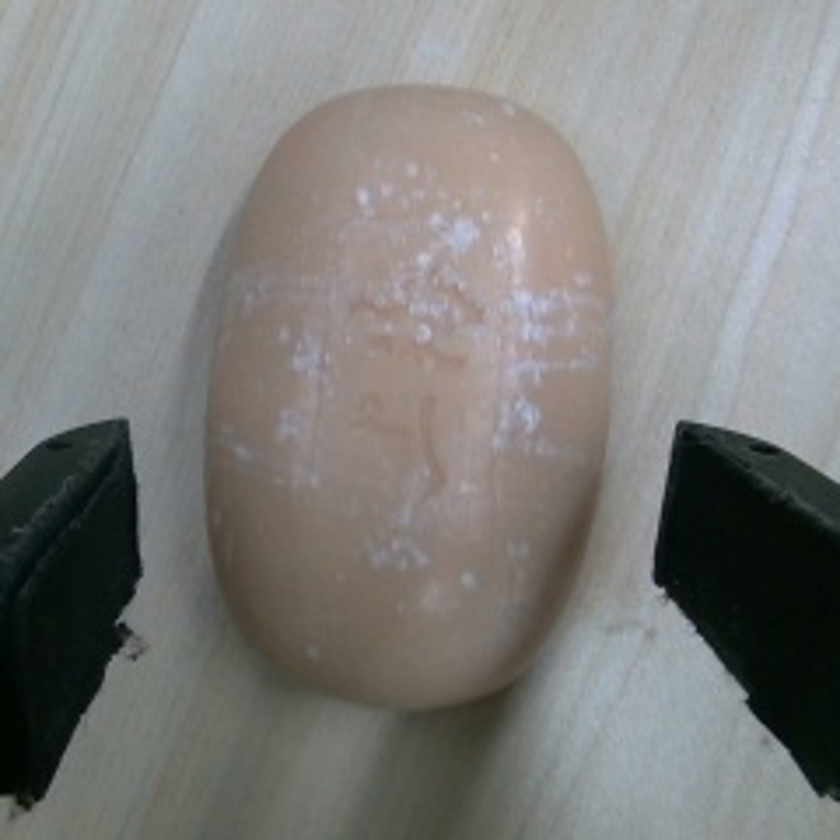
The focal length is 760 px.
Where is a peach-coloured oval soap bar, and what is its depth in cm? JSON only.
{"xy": [411, 372], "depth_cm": 10.2}
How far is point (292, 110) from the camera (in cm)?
13.3
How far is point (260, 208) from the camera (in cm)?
11.1
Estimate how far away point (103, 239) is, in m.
0.133
